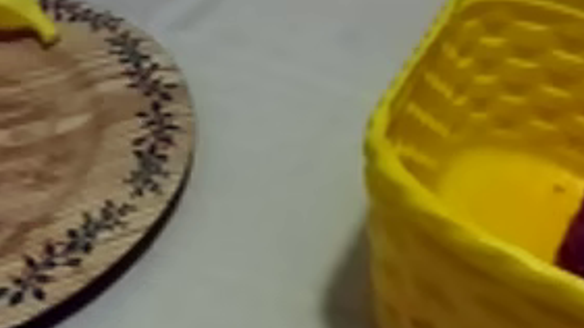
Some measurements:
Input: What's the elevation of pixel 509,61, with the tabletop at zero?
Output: It's 62 millimeters up.
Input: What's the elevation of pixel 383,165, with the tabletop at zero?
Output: It's 106 millimeters up.
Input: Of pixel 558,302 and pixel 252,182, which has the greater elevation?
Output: It's pixel 558,302.
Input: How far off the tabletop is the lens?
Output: It's 268 millimeters up.
